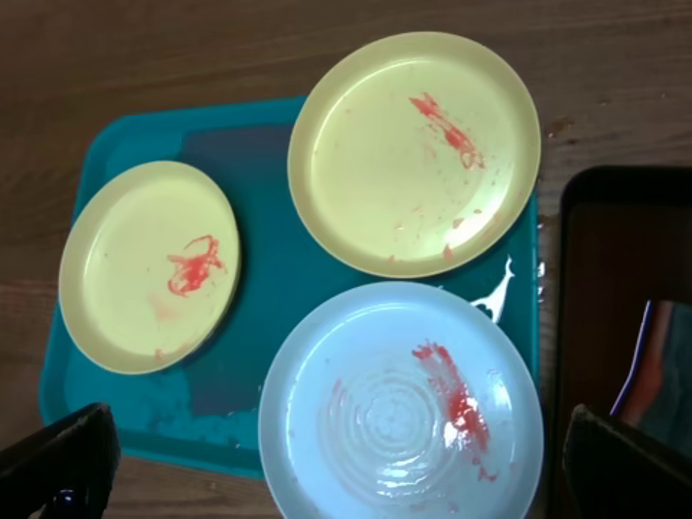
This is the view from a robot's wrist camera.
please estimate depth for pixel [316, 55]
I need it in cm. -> Somewhere near 42.5 cm.
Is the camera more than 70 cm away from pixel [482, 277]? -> nope
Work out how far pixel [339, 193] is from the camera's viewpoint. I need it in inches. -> It's about 14.7 in away.
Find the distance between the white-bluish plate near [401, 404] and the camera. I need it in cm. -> Somewhere near 32.2 cm.
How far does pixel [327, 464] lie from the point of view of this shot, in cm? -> Around 32.3 cm.
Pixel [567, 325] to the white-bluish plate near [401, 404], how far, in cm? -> About 12.2 cm, straight-line.
